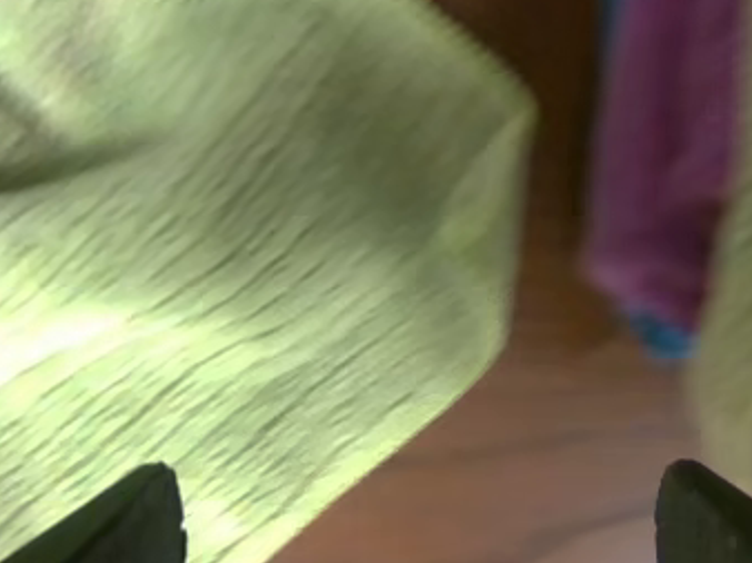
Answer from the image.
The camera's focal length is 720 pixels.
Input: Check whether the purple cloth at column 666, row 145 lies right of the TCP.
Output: Yes.
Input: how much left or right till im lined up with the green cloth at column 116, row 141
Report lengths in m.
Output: Left: 0.061 m.
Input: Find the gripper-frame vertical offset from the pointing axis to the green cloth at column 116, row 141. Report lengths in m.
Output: Up: 0.031 m.
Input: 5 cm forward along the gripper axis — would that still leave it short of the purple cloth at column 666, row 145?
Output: Yes.
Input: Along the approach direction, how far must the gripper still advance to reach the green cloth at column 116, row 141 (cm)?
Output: 7.3 cm.
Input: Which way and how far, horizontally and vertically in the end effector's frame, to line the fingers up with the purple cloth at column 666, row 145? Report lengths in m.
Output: Right: 0.059 m / up: 0.025 m.
